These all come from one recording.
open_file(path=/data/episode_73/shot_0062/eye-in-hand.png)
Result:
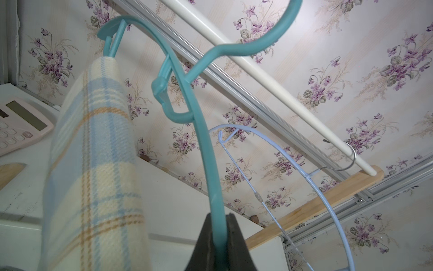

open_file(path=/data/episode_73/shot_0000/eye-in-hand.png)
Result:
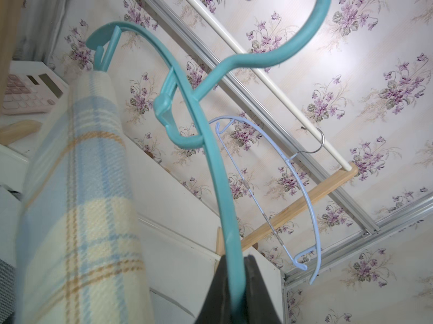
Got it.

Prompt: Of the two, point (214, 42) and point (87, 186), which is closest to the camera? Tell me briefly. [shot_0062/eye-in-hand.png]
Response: It looks like point (87, 186) is nearer.

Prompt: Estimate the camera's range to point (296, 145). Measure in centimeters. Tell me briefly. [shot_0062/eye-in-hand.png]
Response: I'd say 47.2 centimeters.

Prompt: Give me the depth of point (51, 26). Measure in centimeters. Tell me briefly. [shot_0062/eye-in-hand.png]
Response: It's about 40.3 centimeters away.

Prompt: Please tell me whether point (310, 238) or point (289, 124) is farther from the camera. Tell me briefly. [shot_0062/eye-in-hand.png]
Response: Point (310, 238) is further.

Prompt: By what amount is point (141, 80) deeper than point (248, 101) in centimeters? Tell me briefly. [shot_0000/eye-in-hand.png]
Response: About 10.1 centimeters further away.

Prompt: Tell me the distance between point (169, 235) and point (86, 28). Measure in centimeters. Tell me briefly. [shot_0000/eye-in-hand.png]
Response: That's roughly 64.4 centimeters.

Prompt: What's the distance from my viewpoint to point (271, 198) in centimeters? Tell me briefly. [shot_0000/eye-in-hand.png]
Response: 67.3 centimeters, roughly.

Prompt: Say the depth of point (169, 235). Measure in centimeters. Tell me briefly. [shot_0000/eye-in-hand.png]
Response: Around 53.1 centimeters.

